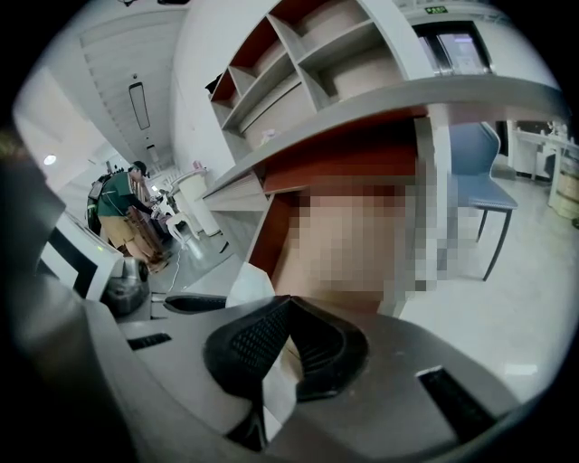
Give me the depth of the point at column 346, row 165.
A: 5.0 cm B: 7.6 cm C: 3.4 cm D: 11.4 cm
D
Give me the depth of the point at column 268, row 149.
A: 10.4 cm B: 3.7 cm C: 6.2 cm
A
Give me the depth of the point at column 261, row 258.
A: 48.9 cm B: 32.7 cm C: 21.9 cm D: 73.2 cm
C
